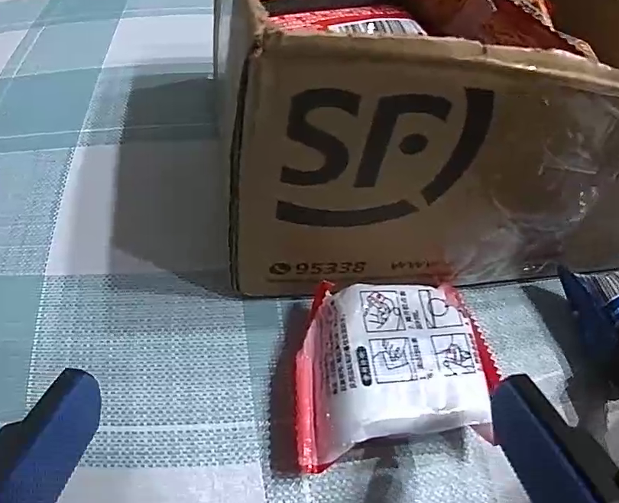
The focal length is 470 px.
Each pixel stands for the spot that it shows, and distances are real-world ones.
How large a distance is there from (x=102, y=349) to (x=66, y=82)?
0.755 ft

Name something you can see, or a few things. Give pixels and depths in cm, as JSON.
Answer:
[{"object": "red-and-white packet", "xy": [386, 371], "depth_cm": 17.1}, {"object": "red packet", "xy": [348, 14], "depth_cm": 17.8}]

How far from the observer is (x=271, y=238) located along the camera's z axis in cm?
18.2

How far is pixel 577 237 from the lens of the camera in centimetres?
21.4

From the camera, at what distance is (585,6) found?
264 millimetres

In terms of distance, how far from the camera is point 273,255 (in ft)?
0.627

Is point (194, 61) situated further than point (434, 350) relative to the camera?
Yes

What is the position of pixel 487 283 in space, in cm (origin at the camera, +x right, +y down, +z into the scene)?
(9.6, 1.8, 24.2)

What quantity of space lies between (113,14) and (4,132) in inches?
7.49

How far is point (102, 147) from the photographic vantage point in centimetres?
27.0

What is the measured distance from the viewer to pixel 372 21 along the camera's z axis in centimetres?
17.5

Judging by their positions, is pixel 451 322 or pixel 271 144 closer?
pixel 271 144

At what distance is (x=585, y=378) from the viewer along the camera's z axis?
211mm

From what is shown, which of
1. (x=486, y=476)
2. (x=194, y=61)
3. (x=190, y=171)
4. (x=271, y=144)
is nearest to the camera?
(x=271, y=144)

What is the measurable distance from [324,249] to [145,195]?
11.8cm

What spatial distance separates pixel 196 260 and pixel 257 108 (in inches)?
4.59

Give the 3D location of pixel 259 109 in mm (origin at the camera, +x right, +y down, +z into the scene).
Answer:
(-14, -41, 130)

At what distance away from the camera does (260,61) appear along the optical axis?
117 millimetres
